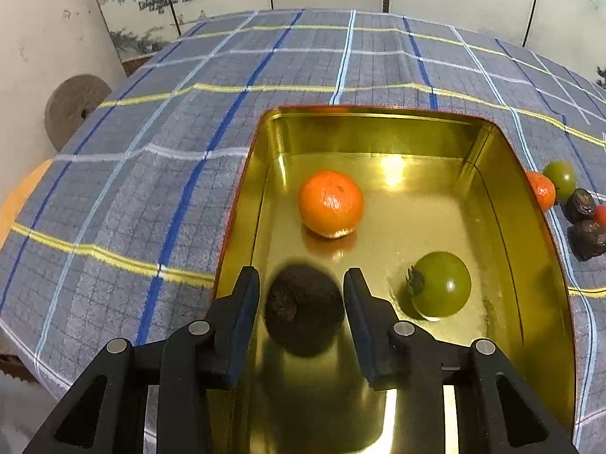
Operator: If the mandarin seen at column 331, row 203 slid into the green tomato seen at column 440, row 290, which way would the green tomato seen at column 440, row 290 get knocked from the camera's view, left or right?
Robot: right
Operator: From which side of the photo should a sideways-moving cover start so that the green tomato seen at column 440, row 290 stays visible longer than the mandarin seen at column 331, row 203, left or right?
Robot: left
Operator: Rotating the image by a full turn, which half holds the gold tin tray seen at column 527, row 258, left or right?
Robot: right
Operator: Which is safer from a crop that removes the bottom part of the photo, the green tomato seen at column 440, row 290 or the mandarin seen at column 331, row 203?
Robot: the mandarin
